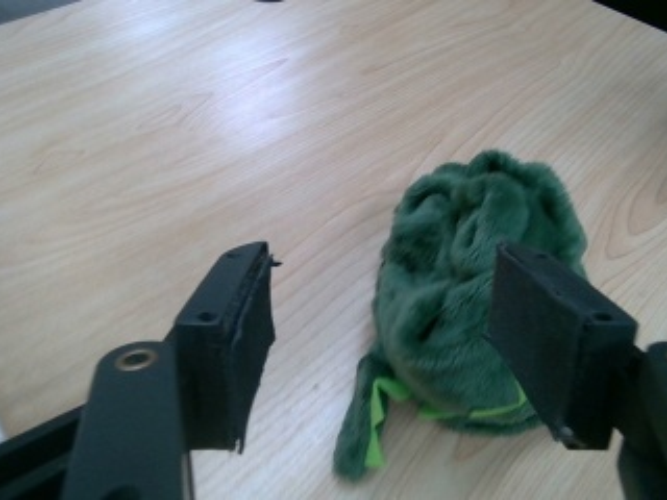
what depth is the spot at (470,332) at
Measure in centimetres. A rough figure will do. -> 17 centimetres
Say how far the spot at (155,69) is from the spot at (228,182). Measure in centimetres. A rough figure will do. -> 14 centimetres
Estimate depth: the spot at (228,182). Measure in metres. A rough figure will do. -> 0.28 metres
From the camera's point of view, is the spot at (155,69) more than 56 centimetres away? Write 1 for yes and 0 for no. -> 0
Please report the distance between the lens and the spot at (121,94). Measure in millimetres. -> 327 millimetres
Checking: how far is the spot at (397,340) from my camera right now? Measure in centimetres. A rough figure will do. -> 18 centimetres
